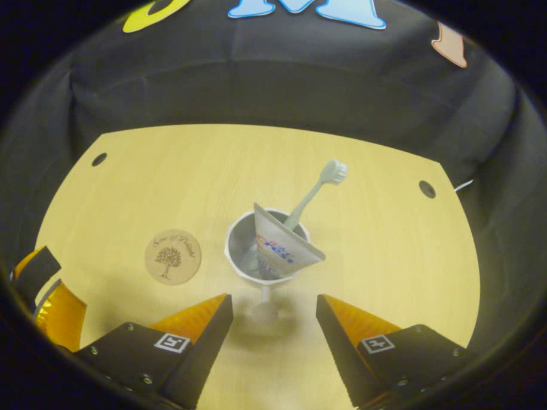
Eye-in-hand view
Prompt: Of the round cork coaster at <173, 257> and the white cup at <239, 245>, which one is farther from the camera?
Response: round cork coaster

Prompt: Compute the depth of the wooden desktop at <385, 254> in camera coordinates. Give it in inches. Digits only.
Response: 10.2

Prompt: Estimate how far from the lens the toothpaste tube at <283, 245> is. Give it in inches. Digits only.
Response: 4.0

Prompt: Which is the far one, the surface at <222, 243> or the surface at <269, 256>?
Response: surface at <222, 243>

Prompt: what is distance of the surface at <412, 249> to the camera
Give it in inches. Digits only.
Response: 10.3

